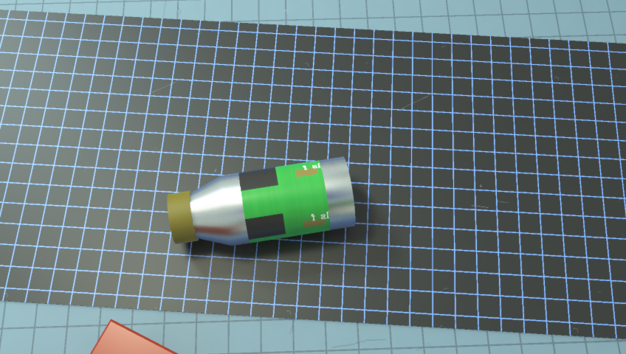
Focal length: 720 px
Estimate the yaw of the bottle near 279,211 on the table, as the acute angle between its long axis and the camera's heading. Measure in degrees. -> 80
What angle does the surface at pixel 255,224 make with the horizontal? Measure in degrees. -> 50
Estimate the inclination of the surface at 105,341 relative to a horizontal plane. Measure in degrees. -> 1
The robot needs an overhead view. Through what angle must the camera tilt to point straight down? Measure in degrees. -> 22
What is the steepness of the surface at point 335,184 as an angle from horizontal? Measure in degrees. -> 5
